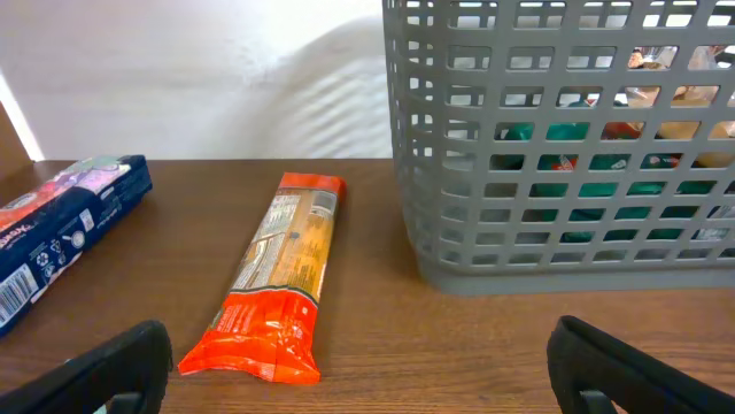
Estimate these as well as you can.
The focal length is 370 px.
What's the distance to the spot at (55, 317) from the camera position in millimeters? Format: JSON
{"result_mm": 321}
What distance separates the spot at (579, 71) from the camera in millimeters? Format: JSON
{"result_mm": 211}
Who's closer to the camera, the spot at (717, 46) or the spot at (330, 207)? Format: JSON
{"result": "spot at (717, 46)"}
